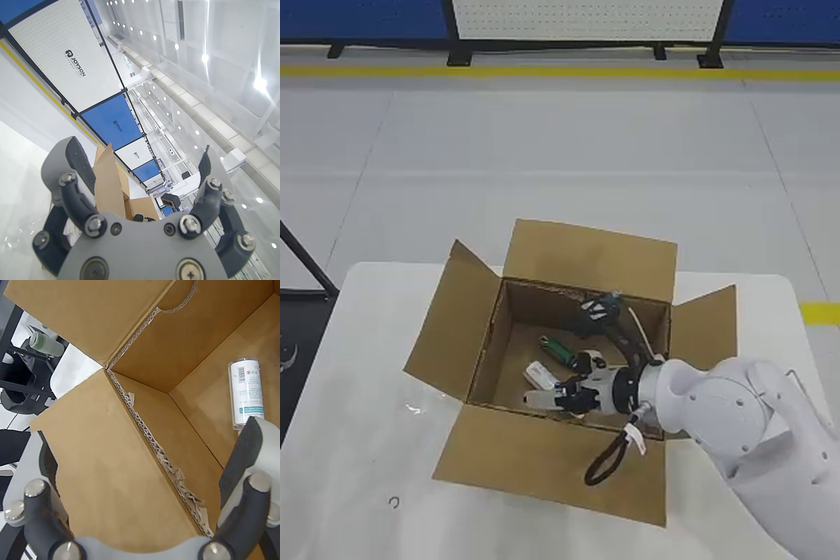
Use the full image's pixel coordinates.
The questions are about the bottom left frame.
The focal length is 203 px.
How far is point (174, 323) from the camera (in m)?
0.25
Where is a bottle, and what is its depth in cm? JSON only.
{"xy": [244, 390], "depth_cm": 26.5}
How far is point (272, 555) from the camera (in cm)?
7.4
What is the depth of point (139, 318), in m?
0.23
